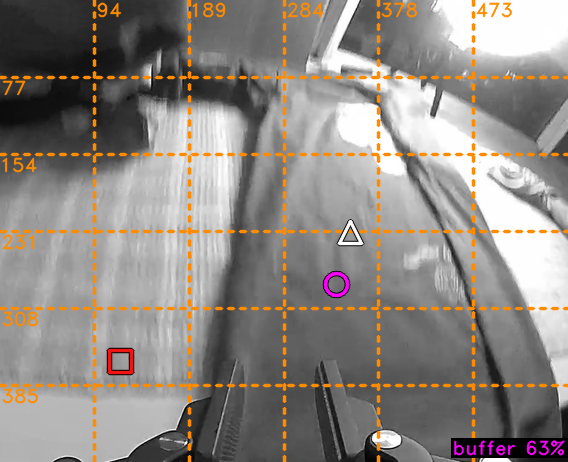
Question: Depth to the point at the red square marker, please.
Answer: 18.9 centimetres

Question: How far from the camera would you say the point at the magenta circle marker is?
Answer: 28.5 centimetres

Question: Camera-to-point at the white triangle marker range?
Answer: 33.0 centimetres

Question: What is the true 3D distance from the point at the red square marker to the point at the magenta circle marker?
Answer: 17.2 centimetres

